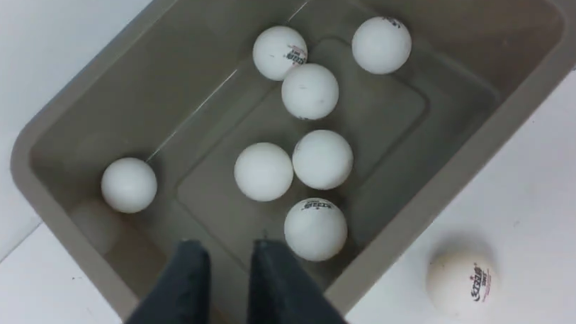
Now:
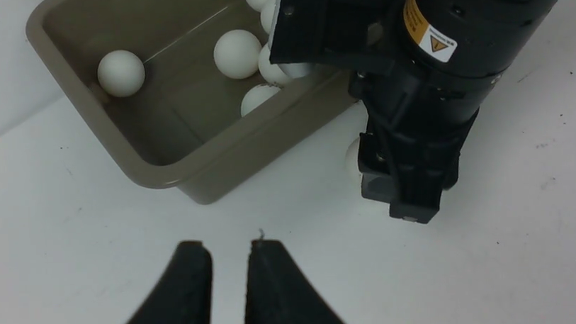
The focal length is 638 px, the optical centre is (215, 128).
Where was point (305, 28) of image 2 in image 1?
moved
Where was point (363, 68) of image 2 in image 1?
moved
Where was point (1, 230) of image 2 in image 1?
out of view
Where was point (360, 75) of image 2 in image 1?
moved
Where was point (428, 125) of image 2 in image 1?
moved
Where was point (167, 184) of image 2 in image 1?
out of view
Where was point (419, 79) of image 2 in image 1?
moved
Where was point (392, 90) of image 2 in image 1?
moved
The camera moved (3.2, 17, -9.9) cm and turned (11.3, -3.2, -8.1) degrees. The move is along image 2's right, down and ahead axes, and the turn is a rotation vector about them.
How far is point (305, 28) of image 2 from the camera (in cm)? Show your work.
Same point in image 1: it moved, so can't triangulate
Depth by eye ≈ 32.5 cm
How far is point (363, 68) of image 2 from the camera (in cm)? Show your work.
Same point in image 1: it moved, so can't triangulate
Depth by eye ≈ 32.4 cm
